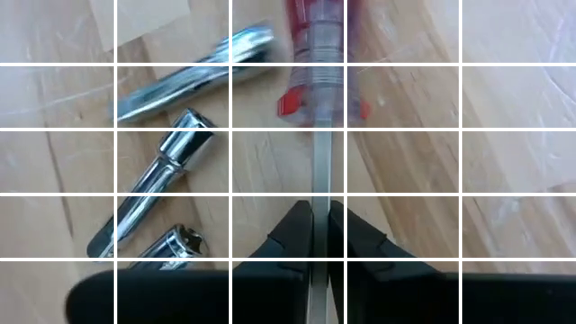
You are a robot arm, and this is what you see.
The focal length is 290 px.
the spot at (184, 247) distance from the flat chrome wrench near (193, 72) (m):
0.058
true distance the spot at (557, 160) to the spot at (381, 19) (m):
0.070
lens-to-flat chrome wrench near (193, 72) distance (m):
0.097
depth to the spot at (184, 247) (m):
0.094
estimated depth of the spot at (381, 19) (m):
0.095
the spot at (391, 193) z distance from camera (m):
0.093
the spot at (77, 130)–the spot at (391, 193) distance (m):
0.113
